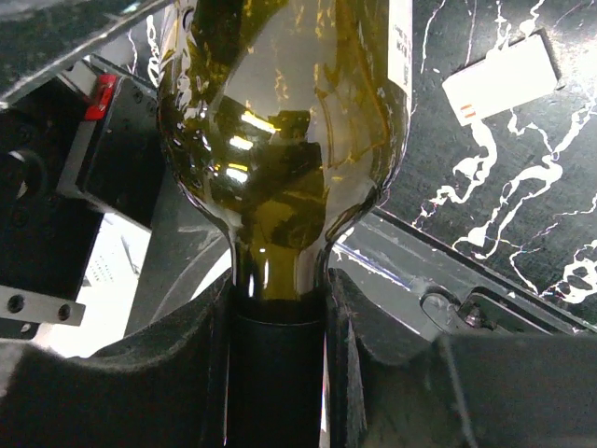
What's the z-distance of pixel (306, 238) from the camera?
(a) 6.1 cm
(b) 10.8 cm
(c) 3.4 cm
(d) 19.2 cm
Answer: b
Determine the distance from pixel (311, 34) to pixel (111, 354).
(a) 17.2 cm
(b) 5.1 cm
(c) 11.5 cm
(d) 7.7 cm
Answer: d
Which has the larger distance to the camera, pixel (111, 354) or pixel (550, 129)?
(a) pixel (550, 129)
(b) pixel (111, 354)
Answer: a
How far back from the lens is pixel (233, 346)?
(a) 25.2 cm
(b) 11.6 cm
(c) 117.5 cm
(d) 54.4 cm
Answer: b
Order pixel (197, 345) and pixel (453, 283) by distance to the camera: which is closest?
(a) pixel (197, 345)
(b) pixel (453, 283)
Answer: a
